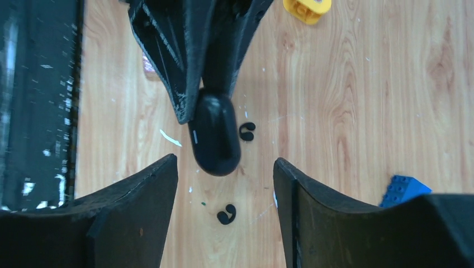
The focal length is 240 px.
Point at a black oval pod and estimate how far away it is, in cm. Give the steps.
Position in the image: (213, 124)
Opposite edges: (206, 89), (221, 176)
Size in the image = sqrt((221 - 206)**2 + (176 - 89)**2) = 88 px
Real size ~ 6.1 cm
Depth = focal length * real size / size in the image = 240 * 6.1 / 88 = 16.6 cm
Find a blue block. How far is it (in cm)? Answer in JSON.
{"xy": [405, 188], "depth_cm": 34.0}
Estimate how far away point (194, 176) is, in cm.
31.4
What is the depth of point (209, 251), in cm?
31.1
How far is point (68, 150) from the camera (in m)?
0.288
